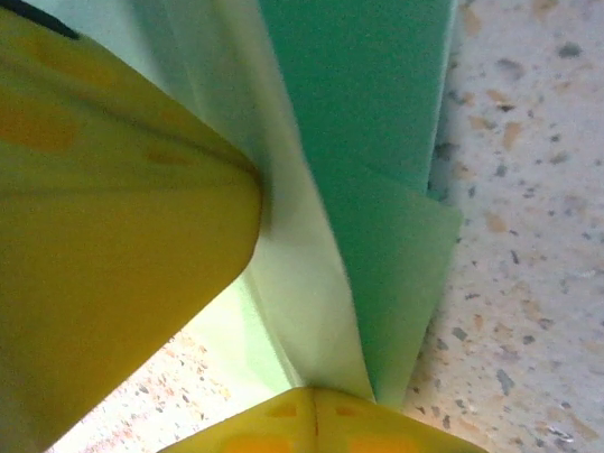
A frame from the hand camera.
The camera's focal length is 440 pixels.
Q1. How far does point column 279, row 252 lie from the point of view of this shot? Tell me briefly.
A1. The camera is separated from point column 279, row 252 by 3.3 inches.

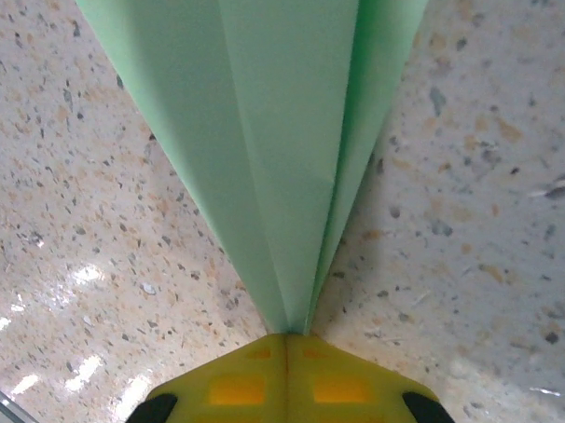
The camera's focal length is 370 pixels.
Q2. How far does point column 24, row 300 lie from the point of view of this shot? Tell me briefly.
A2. The camera is separated from point column 24, row 300 by 5.9 inches.

